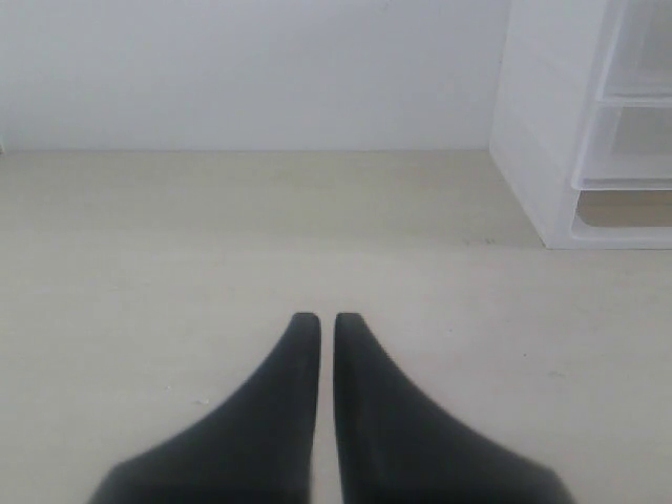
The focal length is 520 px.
Calculate the distance from pixel <190, 219> to pixel <407, 133>. In centimetres, please.
29.0
What distance separates pixel <591, 421> from the camera in centimetres?
30.6
From the camera, how far is pixel <190, 219> in centimetres?
51.2
is pixel <247, 147> closer than 80 centimetres to the camera
Answer yes or no.
Yes.
Depth estimate for pixel <407, 133>, please. In centimetres, please.
64.3
Compute the depth of pixel <92, 84> in camera coordinates. In centimetres, please.
61.1
